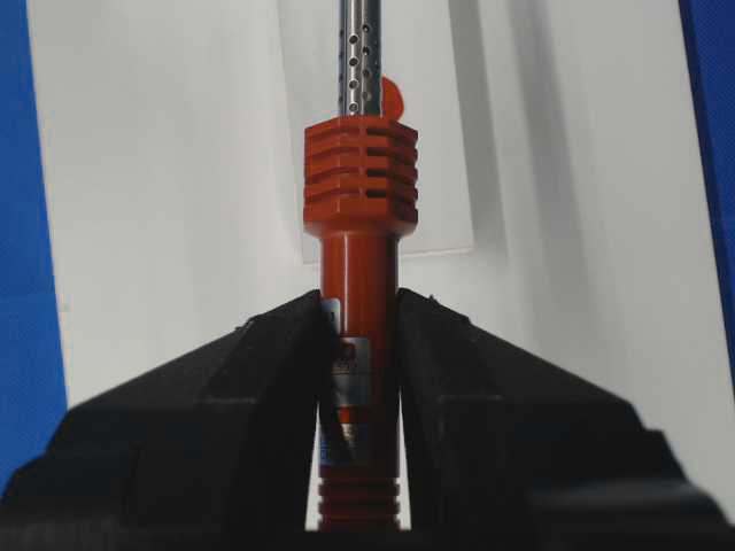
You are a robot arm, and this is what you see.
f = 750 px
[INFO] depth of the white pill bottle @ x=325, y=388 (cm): can't see any white pill bottle
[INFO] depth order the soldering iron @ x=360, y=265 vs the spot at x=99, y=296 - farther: spot at x=99, y=296
